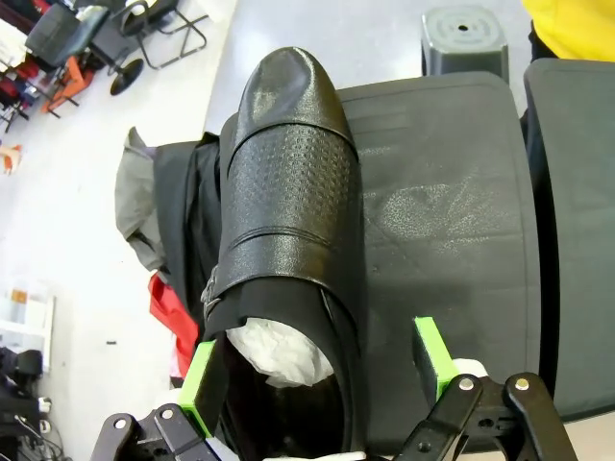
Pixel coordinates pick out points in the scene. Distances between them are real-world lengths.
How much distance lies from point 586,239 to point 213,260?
61.0 centimetres

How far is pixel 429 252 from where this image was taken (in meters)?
0.203

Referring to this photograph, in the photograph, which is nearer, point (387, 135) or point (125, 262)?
point (387, 135)

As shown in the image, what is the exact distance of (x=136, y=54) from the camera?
7.499ft

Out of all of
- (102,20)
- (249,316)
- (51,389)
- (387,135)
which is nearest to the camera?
(249,316)

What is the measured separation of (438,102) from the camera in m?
0.206

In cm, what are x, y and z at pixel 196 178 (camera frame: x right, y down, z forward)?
(-20.6, -10.5, 61.1)

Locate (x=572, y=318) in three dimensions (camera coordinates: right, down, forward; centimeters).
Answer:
(16.7, 5.3, 17.3)

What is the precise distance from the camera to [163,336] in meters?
1.411

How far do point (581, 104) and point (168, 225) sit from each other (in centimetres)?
65.6

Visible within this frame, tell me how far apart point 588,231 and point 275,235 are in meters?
0.194

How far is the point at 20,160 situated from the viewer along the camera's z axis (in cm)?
267.8

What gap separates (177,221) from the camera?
629mm

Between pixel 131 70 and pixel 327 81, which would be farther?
pixel 131 70

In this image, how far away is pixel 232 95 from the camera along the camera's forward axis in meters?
1.759

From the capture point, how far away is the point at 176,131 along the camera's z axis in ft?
5.977

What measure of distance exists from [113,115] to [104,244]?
1.037m

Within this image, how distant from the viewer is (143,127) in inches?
77.08

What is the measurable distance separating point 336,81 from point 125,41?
1.843 m

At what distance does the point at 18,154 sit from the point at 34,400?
2696 mm

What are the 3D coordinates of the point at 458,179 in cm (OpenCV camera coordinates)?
(9.2, -3.5, 19.9)

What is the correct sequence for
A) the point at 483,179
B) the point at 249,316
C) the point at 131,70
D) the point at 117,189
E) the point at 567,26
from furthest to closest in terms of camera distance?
the point at 131,70 → the point at 117,189 → the point at 567,26 → the point at 483,179 → the point at 249,316

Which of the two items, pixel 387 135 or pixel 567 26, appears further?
pixel 567 26
